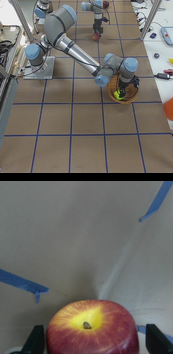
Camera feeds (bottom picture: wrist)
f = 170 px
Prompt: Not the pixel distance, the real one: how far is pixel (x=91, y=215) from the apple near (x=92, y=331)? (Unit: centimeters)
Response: Around 9.5 cm.

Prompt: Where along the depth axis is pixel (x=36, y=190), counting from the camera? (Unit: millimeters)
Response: 128 mm, roughly.

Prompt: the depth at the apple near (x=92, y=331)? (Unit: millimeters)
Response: 121 mm.

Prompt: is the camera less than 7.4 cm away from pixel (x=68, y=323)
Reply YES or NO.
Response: NO.

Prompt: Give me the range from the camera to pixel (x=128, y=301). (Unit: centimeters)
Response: 18.5 cm, roughly.

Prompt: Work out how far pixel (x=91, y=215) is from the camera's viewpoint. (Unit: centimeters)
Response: Depth: 14.7 cm.

